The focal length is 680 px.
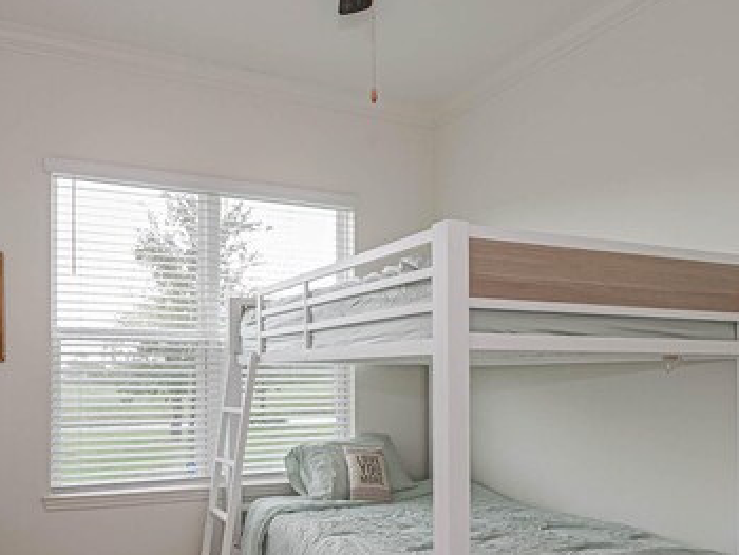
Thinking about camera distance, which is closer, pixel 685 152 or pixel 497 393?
pixel 685 152

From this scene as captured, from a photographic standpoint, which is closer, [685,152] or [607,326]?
[607,326]

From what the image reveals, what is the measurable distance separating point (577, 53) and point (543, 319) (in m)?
1.85

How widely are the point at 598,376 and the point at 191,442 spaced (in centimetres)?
199

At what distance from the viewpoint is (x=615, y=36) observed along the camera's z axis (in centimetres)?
322

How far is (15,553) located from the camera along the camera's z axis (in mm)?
2798

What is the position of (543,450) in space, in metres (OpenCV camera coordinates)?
(0.85, 0.87, 3.42)

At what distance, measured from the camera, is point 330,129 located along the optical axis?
12.9 feet

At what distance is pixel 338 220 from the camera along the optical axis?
3946 millimetres

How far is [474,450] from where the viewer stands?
153 inches

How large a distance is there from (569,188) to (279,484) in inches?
80.8

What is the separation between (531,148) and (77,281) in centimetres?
235

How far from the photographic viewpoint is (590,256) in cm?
206

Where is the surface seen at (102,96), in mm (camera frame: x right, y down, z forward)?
(-1309, -875, 3280)

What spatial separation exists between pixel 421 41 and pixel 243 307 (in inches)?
60.4

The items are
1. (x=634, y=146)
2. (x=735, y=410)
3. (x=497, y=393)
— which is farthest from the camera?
(x=497, y=393)

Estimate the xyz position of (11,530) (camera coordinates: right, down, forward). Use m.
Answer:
(-1.64, 1.15, 2.80)

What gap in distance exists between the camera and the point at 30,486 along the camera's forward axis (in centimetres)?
287

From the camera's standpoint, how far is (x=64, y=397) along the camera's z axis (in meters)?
3.04

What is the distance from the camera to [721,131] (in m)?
2.77

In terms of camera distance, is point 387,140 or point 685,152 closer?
point 685,152

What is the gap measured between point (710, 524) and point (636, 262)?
1.18 m

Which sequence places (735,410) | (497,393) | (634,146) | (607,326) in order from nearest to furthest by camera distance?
(607,326)
(735,410)
(634,146)
(497,393)
